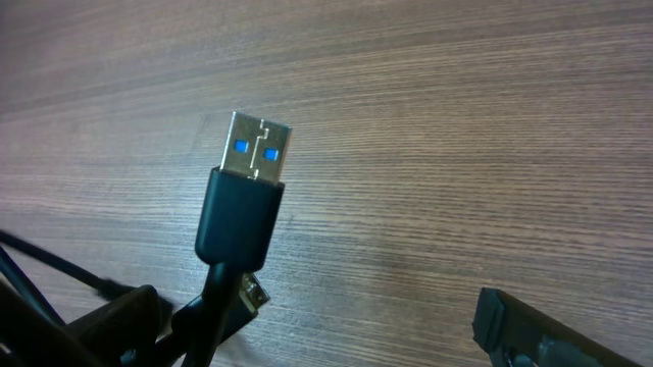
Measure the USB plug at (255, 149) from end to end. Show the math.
True size ≈ 1.7 cm
Edge pixels: (248, 177), (263, 119)
Apparent size = √((263 - 248)² + (177 - 119)²) = 60 px
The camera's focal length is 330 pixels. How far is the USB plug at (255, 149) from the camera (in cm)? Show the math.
Depth = focal length · true size / apparent size = 330 · 1.7 / 60 = 9.3 cm
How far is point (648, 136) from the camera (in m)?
0.178
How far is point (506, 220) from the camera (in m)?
0.182
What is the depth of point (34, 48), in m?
0.455
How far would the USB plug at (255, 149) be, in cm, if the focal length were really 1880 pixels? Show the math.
Depth = focal length · true size / apparent size = 1880 · 1.7 / 60 = 53.3 cm
